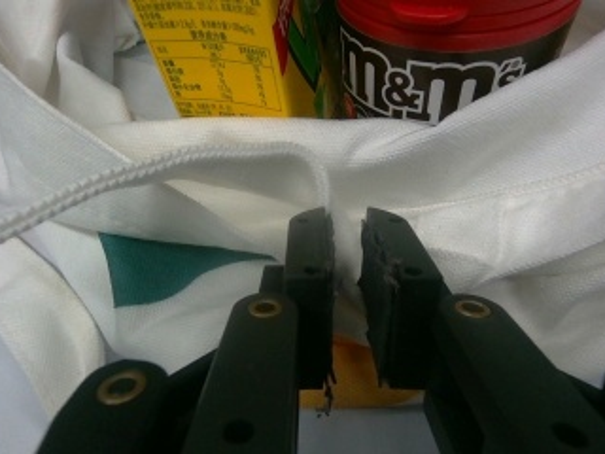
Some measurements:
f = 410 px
What's the camera depth reading for the white fabric at 566,190?
A) 1.6 inches
B) 3.3 inches
Answer: B) 3.3 inches
What's the camera depth reading for the spot at 123,267?
A) 3.0 inches
B) 2.0 inches
C) 7.0 inches
D) 4.6 inches
Answer: D) 4.6 inches
What's the camera depth reading for the spot at 110,201?
A) 3.8 inches
B) 8.1 inches
C) 17.5 inches
D) 1.8 inches
Answer: A) 3.8 inches
What's the camera depth reading for the spot at 89,279?
A) 3.1 inches
B) 1.4 inches
C) 2.1 inches
D) 4.5 inches
Answer: D) 4.5 inches
What's the camera depth reading for the spot at 520,19?
A) 0.9 inches
B) 1.8 inches
C) 3.6 inches
Answer: C) 3.6 inches
What's the camera depth reading for the spot at 142,422?
A) 4.3 inches
B) 2.0 inches
C) 3.0 inches
Answer: B) 2.0 inches
How far do you reckon the white fabric at 566,190 is from the spot at 110,201?
A) 2.2 inches
B) 3.9 inches
Answer: B) 3.9 inches
